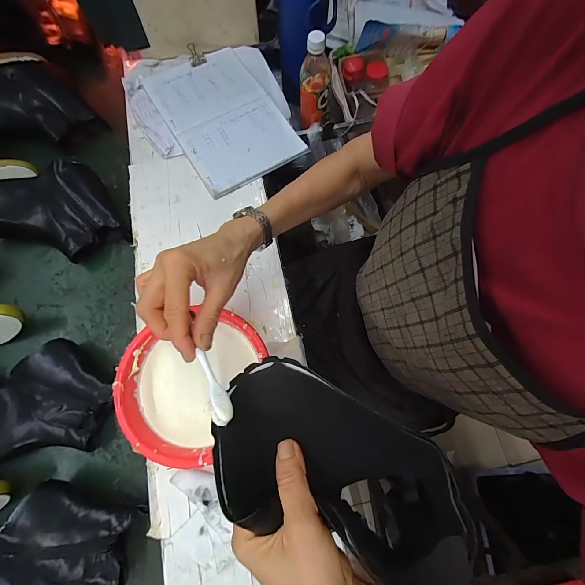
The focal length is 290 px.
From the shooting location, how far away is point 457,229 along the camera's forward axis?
21.7cm

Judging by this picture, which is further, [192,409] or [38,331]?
[38,331]

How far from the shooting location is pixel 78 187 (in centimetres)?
50.5

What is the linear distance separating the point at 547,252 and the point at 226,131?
56.1cm

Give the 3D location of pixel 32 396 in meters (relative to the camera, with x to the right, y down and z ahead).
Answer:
(-0.382, 0.152, 0.432)

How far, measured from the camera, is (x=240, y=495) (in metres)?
0.22

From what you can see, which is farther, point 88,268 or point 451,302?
point 88,268

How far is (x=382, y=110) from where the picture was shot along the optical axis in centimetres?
30.6

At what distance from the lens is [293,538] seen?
0.20m

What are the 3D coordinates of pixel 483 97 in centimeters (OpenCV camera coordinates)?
(13.5, -13.9, 20.9)

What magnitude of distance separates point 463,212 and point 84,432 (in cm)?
54.2

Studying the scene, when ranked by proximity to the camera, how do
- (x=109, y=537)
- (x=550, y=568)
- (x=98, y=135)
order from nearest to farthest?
(x=109, y=537)
(x=550, y=568)
(x=98, y=135)

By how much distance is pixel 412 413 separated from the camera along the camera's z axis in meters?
0.46

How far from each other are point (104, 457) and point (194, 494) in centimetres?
16.8

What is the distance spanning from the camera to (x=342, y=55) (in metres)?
0.66

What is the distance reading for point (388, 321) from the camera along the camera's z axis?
0.32 metres

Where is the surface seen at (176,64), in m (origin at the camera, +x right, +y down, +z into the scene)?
(-0.243, -0.477, 0.616)

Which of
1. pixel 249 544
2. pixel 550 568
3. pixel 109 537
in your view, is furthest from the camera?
pixel 550 568

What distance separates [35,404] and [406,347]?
20.49 inches

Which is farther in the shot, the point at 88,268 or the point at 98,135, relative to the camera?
the point at 98,135

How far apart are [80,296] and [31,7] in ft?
2.09

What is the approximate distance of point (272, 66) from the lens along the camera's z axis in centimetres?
77.5

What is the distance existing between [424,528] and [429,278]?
0.733ft
